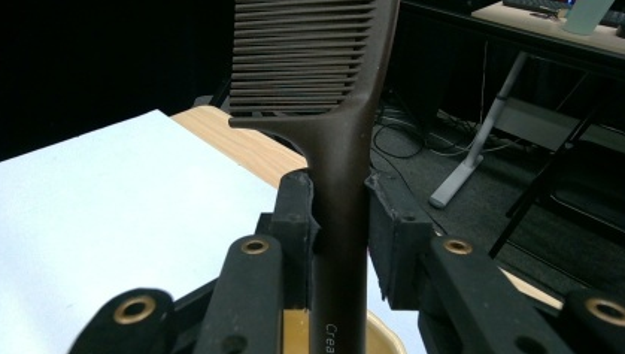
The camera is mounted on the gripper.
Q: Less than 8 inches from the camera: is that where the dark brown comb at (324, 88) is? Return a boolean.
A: True
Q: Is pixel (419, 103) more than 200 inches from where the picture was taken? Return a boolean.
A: False
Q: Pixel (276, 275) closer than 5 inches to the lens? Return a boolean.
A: True
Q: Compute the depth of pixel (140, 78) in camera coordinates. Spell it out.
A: Thirty-seven inches
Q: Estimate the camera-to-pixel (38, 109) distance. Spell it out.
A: Thirty-one inches
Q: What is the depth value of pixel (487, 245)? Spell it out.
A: Fifty inches
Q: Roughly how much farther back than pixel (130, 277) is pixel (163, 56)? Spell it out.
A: Twenty-six inches
